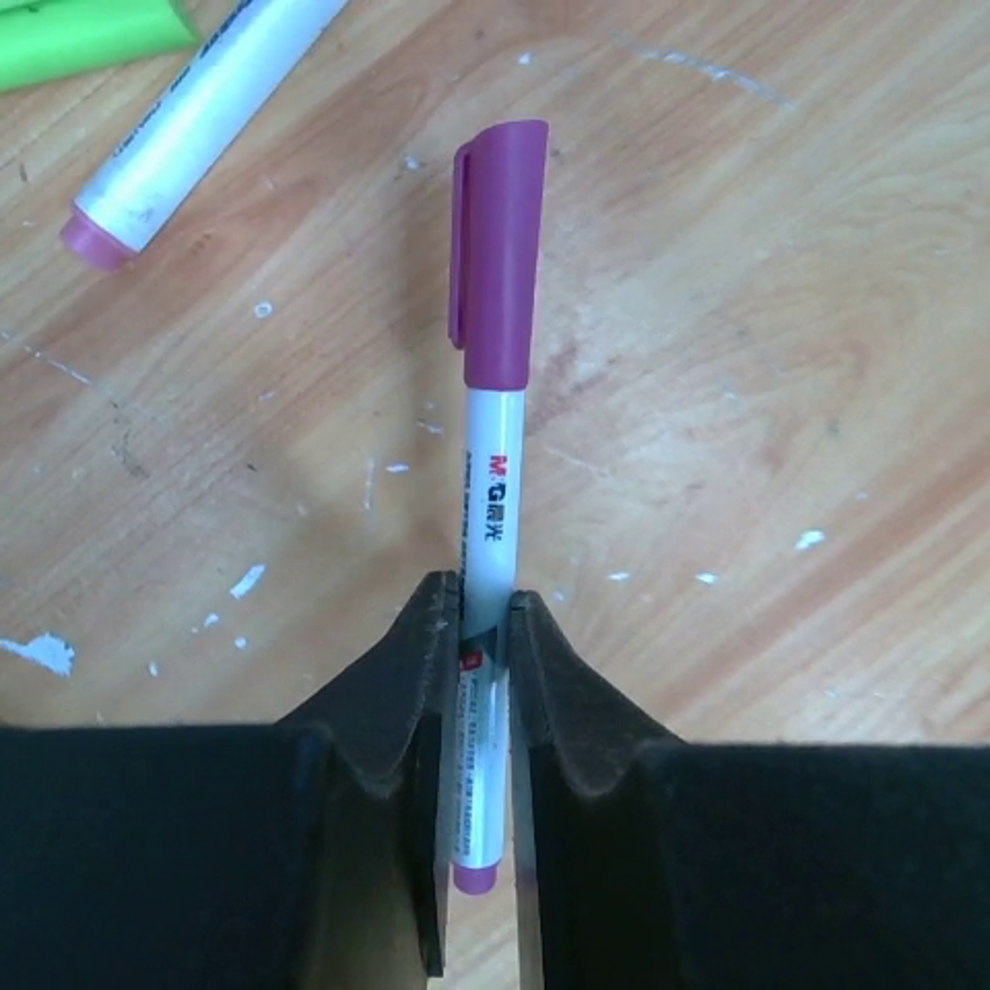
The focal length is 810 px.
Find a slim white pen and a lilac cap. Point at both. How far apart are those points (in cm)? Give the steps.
Slim white pen: at (502, 163), depth ≈ 12.3 cm
Lilac cap: at (85, 236), depth ≈ 13.6 cm
Gap in the image plane ≈ 7.1 cm
Depth gap = 13.6 − 12.3 = 1.3 cm
Total distance = √(gap in the image plane² + depth gap²) = √(7.1² + 1.3²) = 7.2 cm
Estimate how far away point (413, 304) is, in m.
0.159
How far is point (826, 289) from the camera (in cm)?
17.5
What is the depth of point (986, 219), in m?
0.178
